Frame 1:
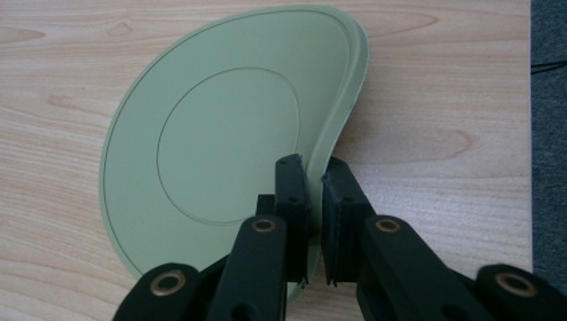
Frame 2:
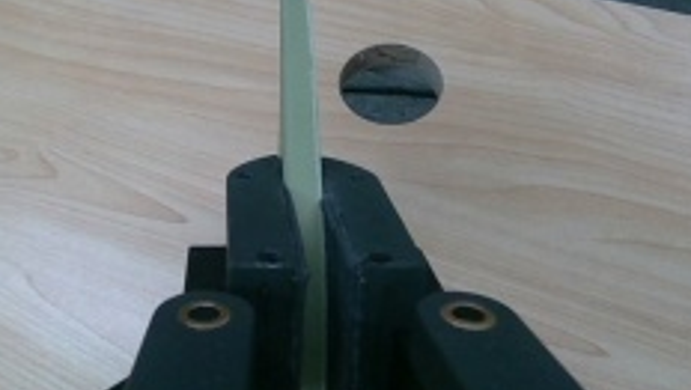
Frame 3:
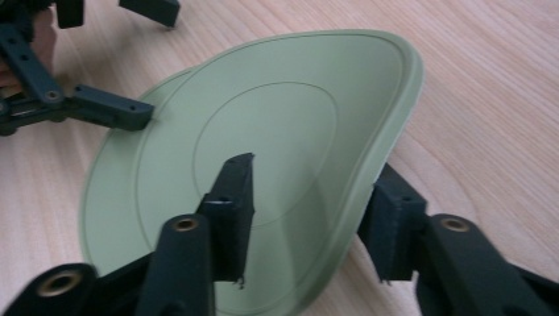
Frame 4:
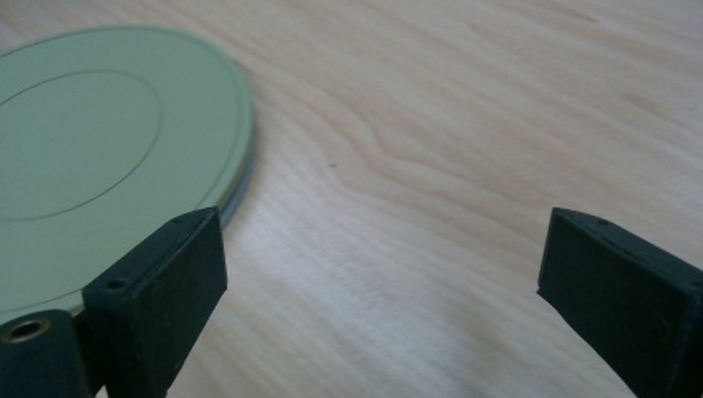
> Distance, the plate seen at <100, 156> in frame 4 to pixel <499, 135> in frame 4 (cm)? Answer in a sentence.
As the crow flies, the plate seen at <100, 156> in frame 4 to pixel <499, 135> in frame 4 is 17.9 cm.
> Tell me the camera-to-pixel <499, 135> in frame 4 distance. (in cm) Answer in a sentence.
In camera coordinates, pixel <499, 135> in frame 4 has a depth of 16.9 cm.
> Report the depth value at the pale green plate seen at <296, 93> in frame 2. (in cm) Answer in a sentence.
The pale green plate seen at <296, 93> in frame 2 appears at a camera distance of 11.8 cm.
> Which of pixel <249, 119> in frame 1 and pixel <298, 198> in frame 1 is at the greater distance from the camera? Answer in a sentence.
Of pixel <249, 119> in frame 1 and pixel <298, 198> in frame 1, the camera is farther from pixel <249, 119> in frame 1.
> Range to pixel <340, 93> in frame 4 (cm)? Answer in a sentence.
The depth of pixel <340, 93> in frame 4 is 18.5 cm.
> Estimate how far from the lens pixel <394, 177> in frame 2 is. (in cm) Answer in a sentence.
Pixel <394, 177> in frame 2 appears at a camera distance of 29.8 cm.
